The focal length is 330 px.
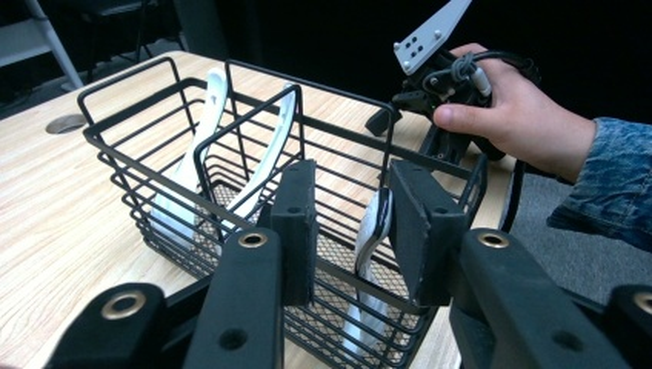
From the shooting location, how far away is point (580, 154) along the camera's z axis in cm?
25.8

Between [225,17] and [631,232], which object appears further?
[225,17]

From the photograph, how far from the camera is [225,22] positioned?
56.94 inches

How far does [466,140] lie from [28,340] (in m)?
0.363

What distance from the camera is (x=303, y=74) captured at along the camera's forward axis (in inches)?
53.30

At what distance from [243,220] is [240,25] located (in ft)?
4.998

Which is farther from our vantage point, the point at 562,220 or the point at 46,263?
the point at 562,220

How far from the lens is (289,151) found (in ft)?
1.279

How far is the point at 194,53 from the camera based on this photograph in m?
1.454

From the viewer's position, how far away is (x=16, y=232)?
299mm

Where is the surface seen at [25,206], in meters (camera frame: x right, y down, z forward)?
(-0.294, 0.021, 0.323)

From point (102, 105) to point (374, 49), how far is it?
0.828 meters

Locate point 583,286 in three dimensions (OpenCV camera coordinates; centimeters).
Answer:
(76.5, 30.3, 98.4)

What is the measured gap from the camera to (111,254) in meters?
0.281

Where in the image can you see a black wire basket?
[131,151]

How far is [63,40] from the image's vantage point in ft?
6.203

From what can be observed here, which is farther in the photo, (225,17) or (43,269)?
(225,17)

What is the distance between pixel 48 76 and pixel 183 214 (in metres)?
2.362
